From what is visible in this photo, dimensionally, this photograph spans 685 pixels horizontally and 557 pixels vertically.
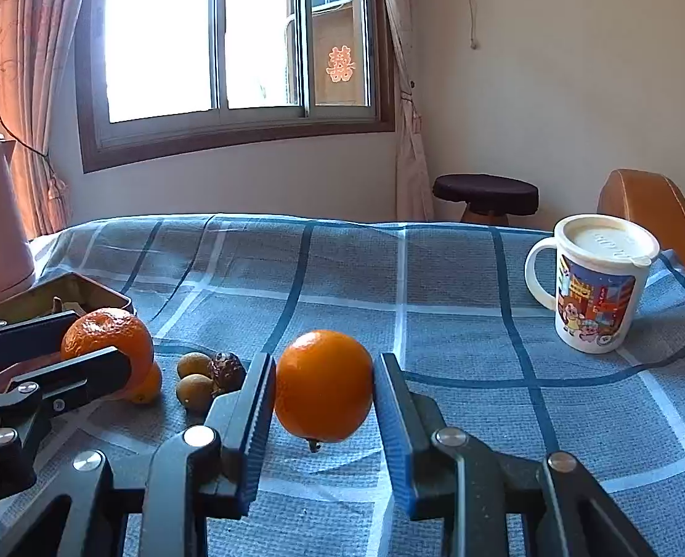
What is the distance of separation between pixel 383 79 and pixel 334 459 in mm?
2334

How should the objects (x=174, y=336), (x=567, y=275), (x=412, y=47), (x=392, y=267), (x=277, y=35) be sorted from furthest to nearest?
(x=412, y=47)
(x=277, y=35)
(x=392, y=267)
(x=174, y=336)
(x=567, y=275)

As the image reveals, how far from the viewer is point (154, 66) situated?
1152 mm

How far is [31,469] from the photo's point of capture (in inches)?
2.84

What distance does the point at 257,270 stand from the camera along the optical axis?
0.398 metres

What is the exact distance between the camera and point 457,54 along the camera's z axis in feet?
6.833

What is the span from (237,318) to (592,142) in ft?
7.479

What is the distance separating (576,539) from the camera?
4.5cm

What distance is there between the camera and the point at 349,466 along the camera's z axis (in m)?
0.192

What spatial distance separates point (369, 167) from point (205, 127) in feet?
3.581

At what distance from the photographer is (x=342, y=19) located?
6.131 ft

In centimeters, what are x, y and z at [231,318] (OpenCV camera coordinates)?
(-10.2, 3.8, 34.0)

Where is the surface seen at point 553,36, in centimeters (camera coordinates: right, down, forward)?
(128.8, -141.6, 165.3)

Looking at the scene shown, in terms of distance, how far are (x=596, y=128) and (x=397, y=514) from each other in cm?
235.5

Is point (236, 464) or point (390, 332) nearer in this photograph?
point (236, 464)

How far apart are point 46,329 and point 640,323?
17.28 inches

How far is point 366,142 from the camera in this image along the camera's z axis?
210.9cm

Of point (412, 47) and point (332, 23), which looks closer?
point (332, 23)

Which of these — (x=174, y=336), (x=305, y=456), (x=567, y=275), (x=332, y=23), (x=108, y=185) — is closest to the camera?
(x=305, y=456)

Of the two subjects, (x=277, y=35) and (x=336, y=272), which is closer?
(x=336, y=272)

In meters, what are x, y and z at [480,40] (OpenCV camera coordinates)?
(0.906, -1.505, 1.954)

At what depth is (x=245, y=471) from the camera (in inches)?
2.78

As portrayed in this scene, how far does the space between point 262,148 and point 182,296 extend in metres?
1.341
